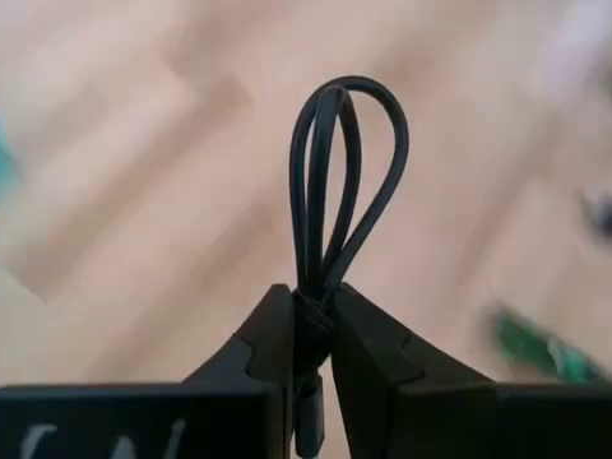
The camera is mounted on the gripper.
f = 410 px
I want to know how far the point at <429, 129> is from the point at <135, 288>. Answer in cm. It comes to 23.5 cm.
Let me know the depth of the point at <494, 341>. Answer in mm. 260 mm from the camera.
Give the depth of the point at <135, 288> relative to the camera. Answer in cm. About 23.6 cm from the camera.
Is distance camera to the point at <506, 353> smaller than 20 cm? no
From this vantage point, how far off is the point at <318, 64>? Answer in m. Depth: 0.325 m.
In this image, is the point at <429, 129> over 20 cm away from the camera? yes
